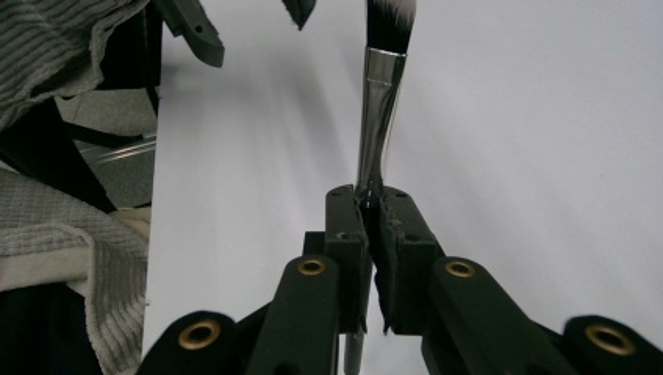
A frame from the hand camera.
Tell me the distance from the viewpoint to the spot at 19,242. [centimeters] 30.3 cm
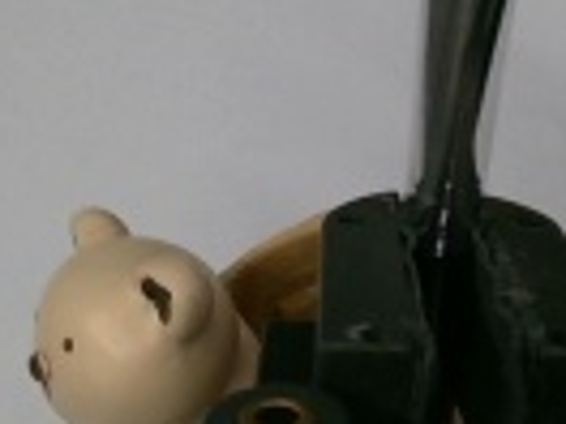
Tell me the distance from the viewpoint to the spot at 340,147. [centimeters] 24.7 cm
